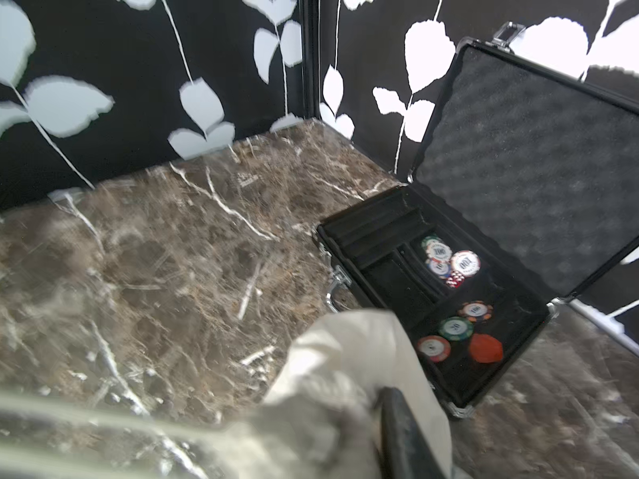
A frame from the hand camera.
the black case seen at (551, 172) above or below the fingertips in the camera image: above
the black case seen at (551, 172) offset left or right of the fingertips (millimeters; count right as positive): +243
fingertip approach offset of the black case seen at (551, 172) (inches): 10.6
